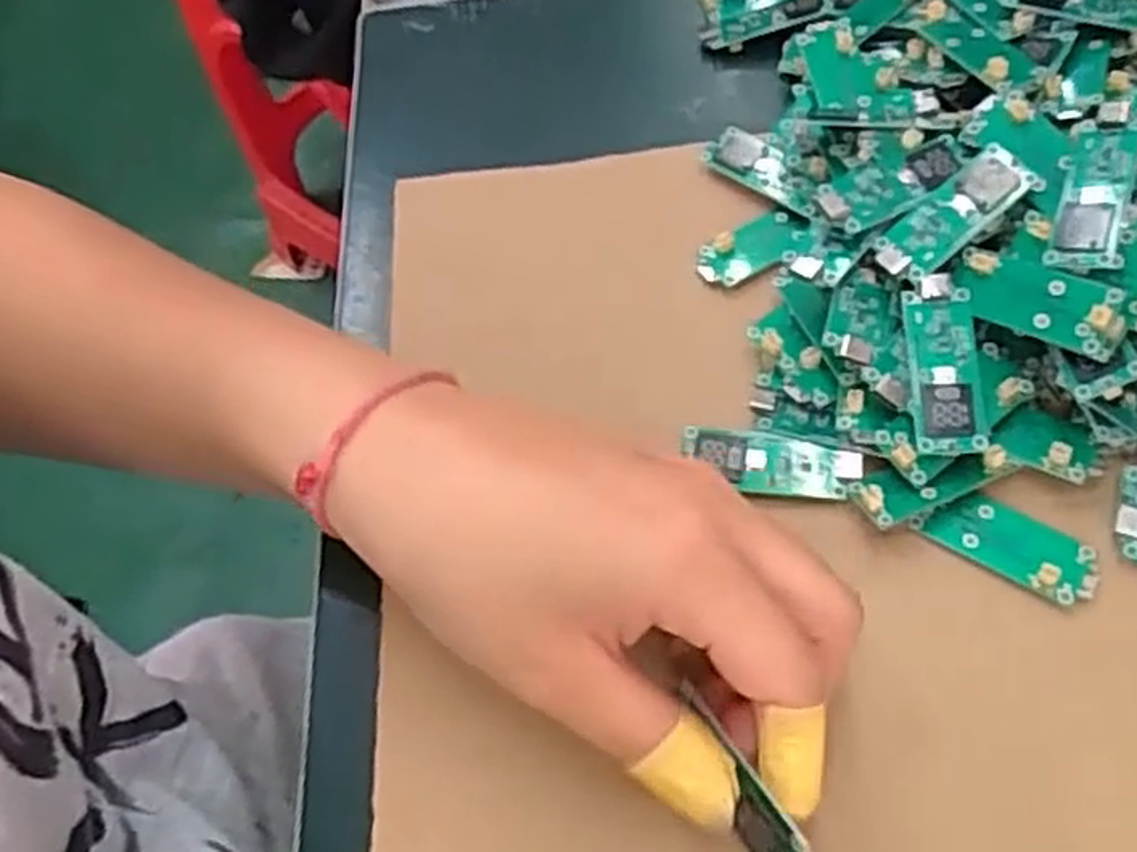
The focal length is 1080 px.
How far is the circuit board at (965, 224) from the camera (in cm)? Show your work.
Edge pixels: (885, 274), (1018, 163)
Physical size ~ 5.0 cm
Size in the image = sqrt((1018 - 885)**2 + (274 - 163)**2) = 173 px
Distance = focal length * physical size / size in the image = 1080 * 5.0 / 173 = 31.2 cm
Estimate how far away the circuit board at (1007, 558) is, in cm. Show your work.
Edge pixels: (936, 512), (1094, 591)
Physical size ~ 4.8 cm
Size in the image = sqrt((1094 - 936)**2 + (591 - 512)**2) = 177 px
Distance = focal length * physical size / size in the image = 1080 * 4.8 / 177 = 29.3 cm
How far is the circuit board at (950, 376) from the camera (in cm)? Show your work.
Edge pixels: (928, 277), (953, 456)
Physical size ~ 5.0 cm
Size in the image = sqrt((953 - 928)**2 + (456 - 277)**2) = 181 px
Distance = focal length * physical size / size in the image = 1080 * 5.0 / 181 = 29.8 cm
